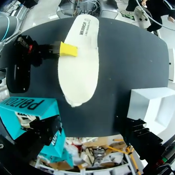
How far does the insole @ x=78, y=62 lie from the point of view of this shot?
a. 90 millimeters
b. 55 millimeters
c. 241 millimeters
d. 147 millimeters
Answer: d
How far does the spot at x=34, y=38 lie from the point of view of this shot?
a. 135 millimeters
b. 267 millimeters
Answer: b
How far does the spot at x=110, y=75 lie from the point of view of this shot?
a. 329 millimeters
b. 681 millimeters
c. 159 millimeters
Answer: a
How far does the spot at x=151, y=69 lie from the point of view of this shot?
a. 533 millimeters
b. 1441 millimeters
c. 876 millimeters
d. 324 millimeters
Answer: d
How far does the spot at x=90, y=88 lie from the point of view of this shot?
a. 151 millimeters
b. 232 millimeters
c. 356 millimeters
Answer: a
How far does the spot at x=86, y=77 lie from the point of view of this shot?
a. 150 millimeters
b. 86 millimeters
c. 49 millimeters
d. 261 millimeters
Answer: a
